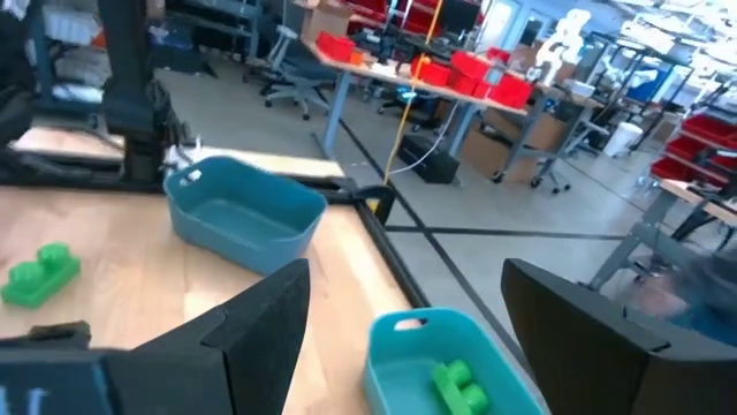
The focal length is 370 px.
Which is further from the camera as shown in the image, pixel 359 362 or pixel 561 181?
pixel 561 181

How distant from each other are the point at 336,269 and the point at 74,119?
8.038 ft

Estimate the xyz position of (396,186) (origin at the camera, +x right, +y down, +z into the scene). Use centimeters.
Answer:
(19.6, -16.9, 280.3)

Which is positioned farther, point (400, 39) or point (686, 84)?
point (686, 84)

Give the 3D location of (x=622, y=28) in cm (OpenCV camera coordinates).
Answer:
(304.3, -217.9, 445.7)

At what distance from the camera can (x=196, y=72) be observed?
11.866 ft

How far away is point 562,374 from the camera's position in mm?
78

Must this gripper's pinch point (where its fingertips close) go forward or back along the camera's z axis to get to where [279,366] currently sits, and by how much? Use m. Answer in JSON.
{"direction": "back", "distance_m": 0.029}

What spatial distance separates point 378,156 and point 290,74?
1.153 metres

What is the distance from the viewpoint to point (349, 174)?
9.027ft

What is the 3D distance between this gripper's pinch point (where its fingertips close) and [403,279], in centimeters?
46.4

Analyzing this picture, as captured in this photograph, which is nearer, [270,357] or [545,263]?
[270,357]

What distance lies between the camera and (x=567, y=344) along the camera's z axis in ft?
0.250

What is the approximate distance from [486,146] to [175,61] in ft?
10.012

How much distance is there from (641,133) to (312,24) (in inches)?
177.99

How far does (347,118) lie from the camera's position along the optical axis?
383.8cm

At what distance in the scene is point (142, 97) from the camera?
0.482 metres

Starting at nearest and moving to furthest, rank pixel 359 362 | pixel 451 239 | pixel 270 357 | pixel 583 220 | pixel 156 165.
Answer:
pixel 270 357
pixel 359 362
pixel 156 165
pixel 451 239
pixel 583 220

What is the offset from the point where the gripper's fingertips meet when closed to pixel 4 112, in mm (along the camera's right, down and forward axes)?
(-269, -86, 151)

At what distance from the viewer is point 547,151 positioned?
11.394ft

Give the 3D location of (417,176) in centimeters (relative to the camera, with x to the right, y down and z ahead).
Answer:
(38.5, -26.1, 307.1)

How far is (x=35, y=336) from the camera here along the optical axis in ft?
0.783

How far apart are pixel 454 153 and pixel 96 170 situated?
3.124m

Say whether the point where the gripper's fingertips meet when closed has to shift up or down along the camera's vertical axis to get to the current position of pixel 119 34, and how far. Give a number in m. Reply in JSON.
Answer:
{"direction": "up", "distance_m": 0.220}

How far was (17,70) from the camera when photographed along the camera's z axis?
27.2 cm

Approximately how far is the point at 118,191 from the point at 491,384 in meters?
0.569

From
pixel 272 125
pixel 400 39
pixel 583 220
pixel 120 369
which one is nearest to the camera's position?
pixel 120 369
